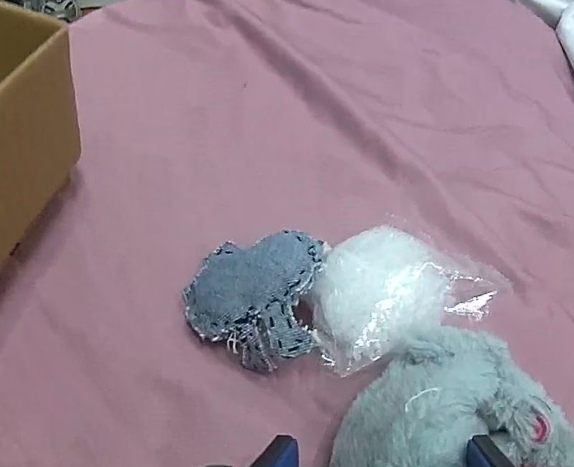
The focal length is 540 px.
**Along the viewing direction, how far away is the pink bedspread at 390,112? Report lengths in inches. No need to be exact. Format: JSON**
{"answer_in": 13}

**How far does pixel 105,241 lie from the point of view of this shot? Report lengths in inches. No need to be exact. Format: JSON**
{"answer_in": 10}

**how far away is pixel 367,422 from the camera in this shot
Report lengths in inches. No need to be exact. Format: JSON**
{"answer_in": 6}

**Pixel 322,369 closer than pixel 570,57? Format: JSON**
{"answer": true}

